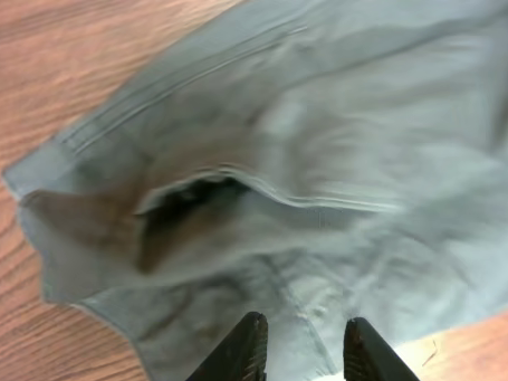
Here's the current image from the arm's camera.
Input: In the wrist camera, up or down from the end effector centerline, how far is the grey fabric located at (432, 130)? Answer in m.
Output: up 0.008
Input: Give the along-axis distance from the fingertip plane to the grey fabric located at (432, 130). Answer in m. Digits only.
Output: 0.173
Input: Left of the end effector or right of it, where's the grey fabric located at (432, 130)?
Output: right
